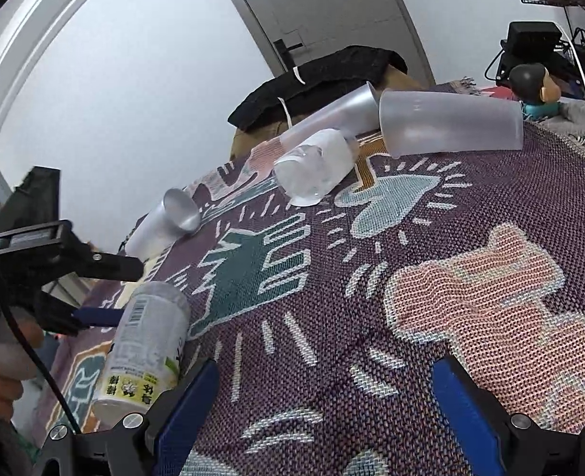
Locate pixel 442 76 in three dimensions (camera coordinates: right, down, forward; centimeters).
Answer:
(80.0, -94.7, 133.0)

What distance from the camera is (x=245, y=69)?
1549 millimetres

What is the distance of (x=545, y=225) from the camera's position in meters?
0.146

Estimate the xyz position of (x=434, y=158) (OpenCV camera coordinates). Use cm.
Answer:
(15.5, -9.4, 29.5)

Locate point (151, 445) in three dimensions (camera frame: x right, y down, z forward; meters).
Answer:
(-0.041, 0.054, 0.059)

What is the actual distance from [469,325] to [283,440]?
118 mm

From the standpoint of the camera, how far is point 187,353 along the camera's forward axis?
0.230 metres

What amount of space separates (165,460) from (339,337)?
13.1 centimetres

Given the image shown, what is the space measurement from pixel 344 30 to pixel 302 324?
175.7cm

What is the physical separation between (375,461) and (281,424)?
57mm

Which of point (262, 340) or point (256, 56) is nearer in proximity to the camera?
point (262, 340)

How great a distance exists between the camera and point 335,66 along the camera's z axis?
0.656 m

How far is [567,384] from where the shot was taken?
0.075 meters

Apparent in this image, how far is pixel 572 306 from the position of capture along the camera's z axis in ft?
0.327

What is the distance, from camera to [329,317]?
0.187 m

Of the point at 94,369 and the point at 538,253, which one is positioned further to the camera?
the point at 94,369

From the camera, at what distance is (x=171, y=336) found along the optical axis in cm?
20.5

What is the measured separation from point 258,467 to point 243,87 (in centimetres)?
183.4

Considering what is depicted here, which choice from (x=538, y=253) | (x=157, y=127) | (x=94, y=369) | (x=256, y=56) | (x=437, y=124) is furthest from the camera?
(x=157, y=127)

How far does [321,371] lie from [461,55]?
1.461 m

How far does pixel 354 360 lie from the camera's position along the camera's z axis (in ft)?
0.501

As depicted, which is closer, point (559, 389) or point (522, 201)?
point (559, 389)

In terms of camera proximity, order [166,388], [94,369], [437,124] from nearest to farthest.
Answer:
1. [166,388]
2. [437,124]
3. [94,369]
